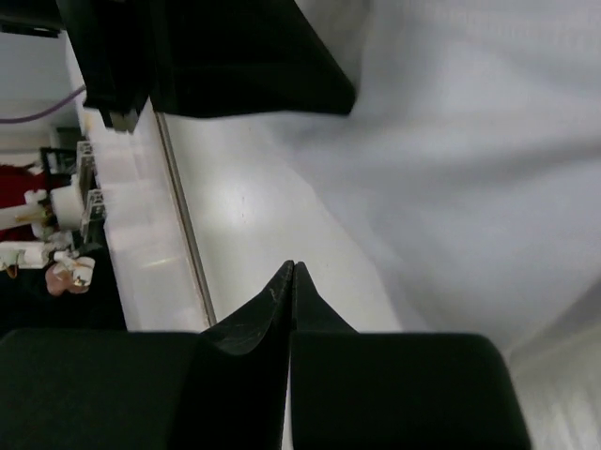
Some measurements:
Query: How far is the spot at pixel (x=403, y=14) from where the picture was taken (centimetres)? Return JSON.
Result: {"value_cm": 14.2}
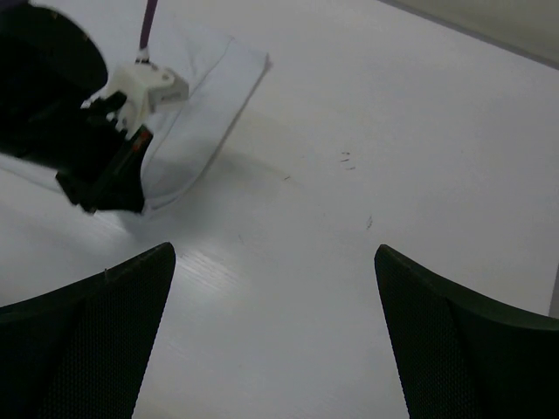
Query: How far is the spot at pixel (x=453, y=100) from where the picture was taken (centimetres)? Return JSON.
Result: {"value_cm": 48.9}
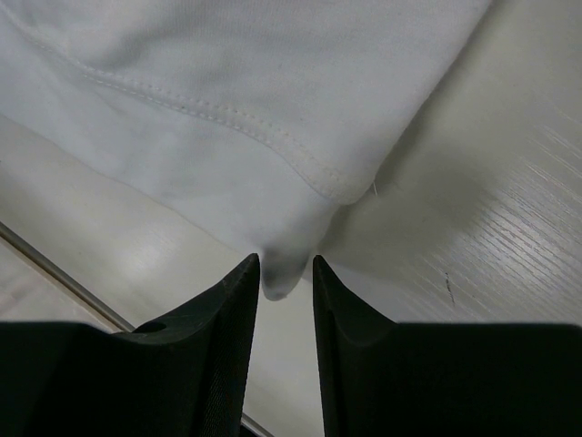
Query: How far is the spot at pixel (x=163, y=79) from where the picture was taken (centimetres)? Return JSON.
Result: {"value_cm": 12.0}
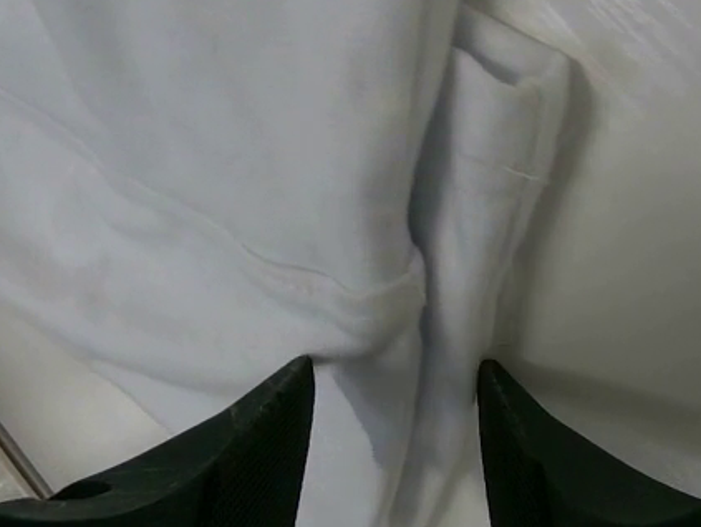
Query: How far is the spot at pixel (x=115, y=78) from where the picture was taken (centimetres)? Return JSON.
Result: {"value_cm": 16.2}
